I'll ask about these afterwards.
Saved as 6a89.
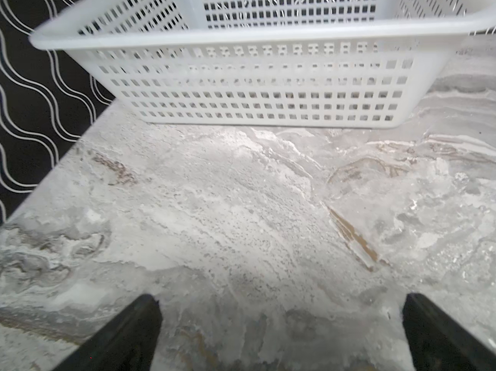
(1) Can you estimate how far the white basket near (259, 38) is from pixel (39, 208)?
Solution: 0.239 metres.
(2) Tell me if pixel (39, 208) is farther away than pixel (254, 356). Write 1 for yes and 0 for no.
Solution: 1
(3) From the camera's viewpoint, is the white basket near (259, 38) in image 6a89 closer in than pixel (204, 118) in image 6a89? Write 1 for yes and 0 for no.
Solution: 1
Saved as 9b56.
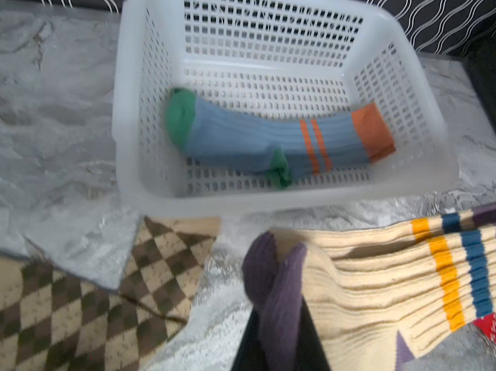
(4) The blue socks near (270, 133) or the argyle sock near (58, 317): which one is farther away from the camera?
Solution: The blue socks.
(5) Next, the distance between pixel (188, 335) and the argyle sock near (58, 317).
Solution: 0.111 metres.
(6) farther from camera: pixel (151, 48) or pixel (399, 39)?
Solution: Pixel (399, 39).
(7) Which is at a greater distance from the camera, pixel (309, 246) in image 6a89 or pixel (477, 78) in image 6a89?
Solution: Pixel (477, 78) in image 6a89.
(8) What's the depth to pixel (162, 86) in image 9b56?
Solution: 0.296 metres.
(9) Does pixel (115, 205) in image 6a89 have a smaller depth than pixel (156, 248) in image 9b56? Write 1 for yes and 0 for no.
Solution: 1
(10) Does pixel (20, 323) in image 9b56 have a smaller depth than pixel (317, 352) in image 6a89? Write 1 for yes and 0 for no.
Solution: 0
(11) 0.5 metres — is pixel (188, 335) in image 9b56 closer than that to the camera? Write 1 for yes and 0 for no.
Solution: 1
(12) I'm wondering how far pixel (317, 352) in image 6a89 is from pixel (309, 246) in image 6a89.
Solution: 0.058 metres.
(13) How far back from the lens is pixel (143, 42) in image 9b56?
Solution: 0.253 metres.
